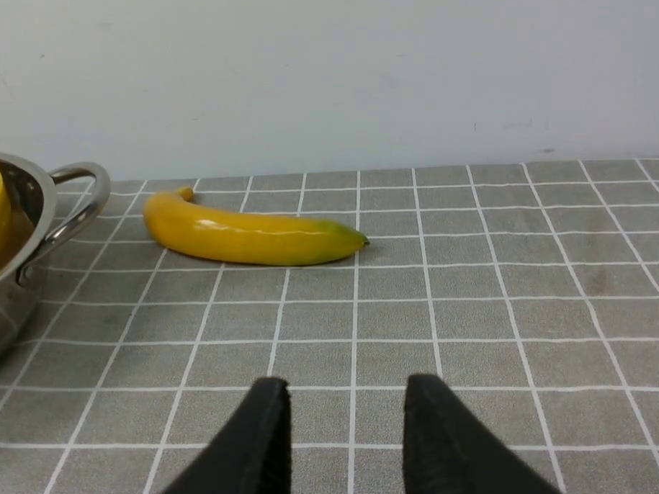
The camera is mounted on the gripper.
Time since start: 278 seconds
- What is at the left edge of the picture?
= It is a shiny metal container with a loop handle.
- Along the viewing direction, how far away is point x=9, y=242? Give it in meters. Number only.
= 0.382
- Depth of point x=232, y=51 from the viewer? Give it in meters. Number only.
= 0.538
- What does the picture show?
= A yellow banana with a green tip lies on a grey tiled surface near a metal container with a handle, with dark gripper fingers in the foreground.
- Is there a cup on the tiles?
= No, there is no cup on the tiles.
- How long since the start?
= 278 seconds
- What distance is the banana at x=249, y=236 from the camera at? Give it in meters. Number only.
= 0.452
